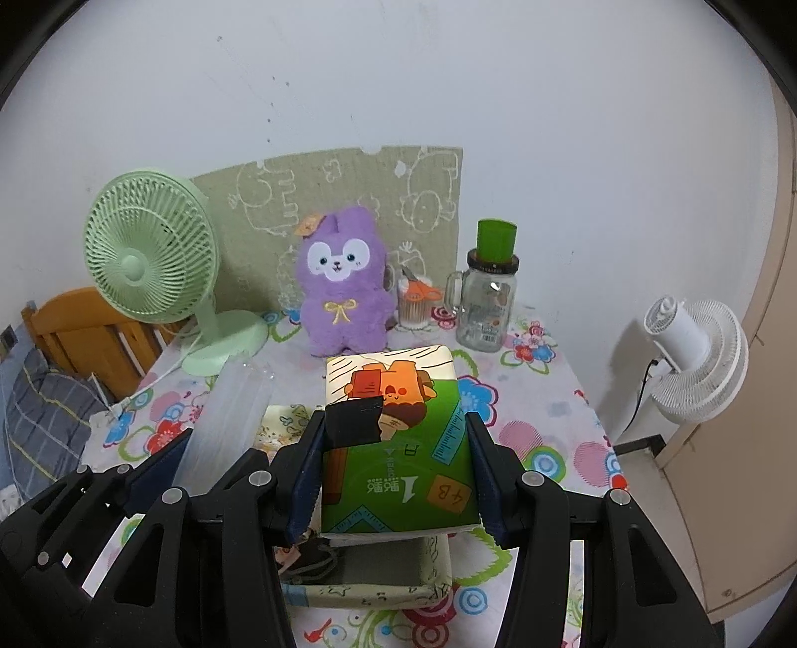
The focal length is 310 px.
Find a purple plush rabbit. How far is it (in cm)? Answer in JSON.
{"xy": [347, 307], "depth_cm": 41.9}
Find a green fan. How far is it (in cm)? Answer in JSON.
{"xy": [150, 252], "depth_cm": 25.8}
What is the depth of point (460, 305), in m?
0.436
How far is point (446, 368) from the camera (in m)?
0.117
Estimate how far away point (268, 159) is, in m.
0.400
